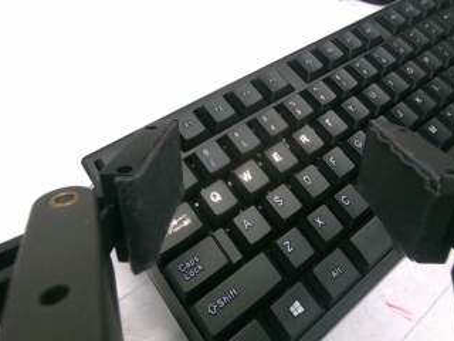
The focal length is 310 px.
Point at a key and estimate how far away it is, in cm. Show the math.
Pixel: (247, 287)
Opposite edges: (223, 281), (248, 312)
Span in pixels = sqrt((248 - 223)^2 + (312 - 281)^2) = 40 px
Physical span: about 1.6 cm
Distance from the camera = focal length * physical span / span in pixels = 310 * 1.6 / 40 = 12.4 cm
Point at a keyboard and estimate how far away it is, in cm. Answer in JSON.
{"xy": [278, 252], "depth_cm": 13.5}
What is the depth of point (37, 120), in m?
0.17
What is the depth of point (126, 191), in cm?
7.5
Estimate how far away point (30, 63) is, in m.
0.19
